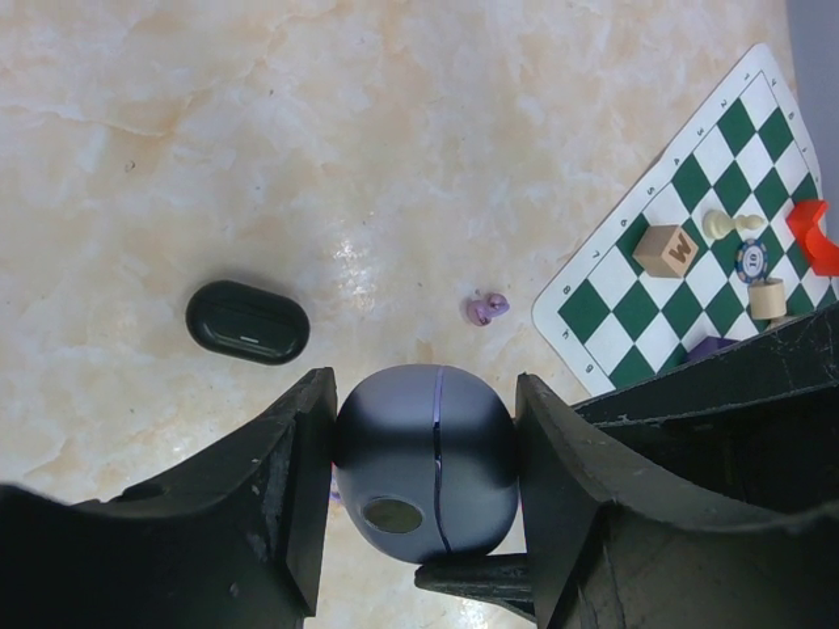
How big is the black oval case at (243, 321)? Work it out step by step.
Physical span: about 6.6 cm
Opposite edges: (187, 306), (307, 339)
Span in the image = sqrt((307 - 187)^2 + (339 - 306)^2) = 124 px
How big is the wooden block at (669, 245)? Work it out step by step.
Physical span: about 4.1 cm
Opposite edges: (652, 274), (681, 227)
Span in the image = sqrt((681 - 652)^2 + (274 - 227)^2) = 55 px
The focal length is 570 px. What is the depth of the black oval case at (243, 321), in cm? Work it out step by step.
Distance from the camera = focal length * physical span / span in the image = 570 * 6.6 / 124 = 30.3 cm
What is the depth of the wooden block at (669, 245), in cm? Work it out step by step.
Distance from the camera = focal length * physical span / span in the image = 570 * 4.1 / 55 = 42.5 cm
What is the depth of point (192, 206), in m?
0.31
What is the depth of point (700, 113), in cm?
46.5
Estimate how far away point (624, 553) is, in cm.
7.2
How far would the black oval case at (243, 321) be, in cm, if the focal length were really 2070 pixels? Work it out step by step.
Distance from the camera = focal length * physical span / span in the image = 2070 * 6.6 / 124 = 110.2 cm
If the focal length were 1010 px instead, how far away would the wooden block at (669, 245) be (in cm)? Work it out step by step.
Distance from the camera = focal length * physical span / span in the image = 1010 * 4.1 / 55 = 75.3 cm
